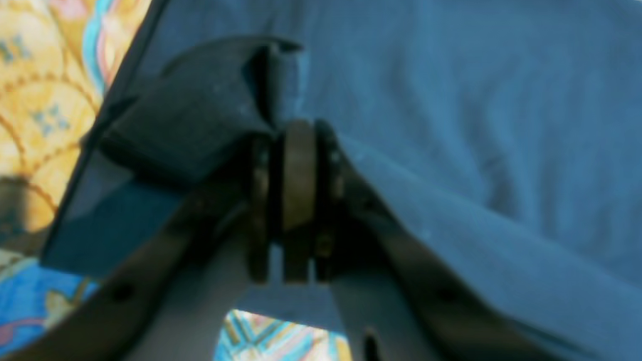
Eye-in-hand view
Q: The point at x=483, y=68 vs the point at x=607, y=212: is the first one farther from the camera? Write 1 for yes and 0 for no.
A: 0
Q: The point at x=222, y=216 vs the point at x=517, y=177: is the first one farther from the camera? Write 1 for yes and 0 for no.
A: 0
Q: How far away from the viewer does the point at x=551, y=220 sit? [m]
A: 0.283m.
